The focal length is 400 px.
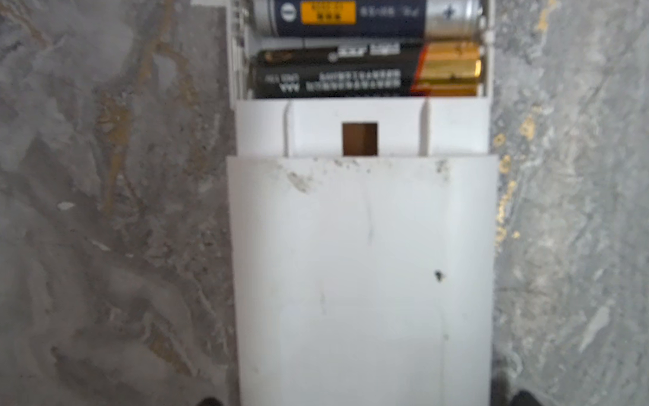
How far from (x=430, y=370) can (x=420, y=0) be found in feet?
0.219

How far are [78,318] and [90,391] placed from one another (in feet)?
0.062

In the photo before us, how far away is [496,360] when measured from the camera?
0.312ft

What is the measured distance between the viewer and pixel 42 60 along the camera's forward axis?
9.8 cm

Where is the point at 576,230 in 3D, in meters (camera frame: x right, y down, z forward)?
(0.058, 0.006, 0.086)

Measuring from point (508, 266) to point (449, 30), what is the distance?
0.052 metres

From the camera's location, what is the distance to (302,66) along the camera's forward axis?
7.6cm

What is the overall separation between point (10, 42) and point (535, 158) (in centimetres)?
12.2

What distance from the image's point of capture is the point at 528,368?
0.094m

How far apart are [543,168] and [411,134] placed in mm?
35

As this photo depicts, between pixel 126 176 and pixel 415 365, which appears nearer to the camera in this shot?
pixel 415 365

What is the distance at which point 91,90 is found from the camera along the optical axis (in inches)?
3.84

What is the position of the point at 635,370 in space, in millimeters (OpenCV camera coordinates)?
(75, 38, 90)

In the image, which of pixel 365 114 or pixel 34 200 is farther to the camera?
pixel 34 200

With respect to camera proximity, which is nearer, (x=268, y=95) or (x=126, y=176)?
(x=268, y=95)

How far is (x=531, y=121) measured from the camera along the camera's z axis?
84mm

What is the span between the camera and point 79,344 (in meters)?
0.111

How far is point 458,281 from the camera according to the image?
0.075 meters

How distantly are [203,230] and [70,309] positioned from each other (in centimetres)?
4.1

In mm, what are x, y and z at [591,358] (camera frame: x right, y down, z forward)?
(65, 35, 91)

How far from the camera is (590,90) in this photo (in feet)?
0.265
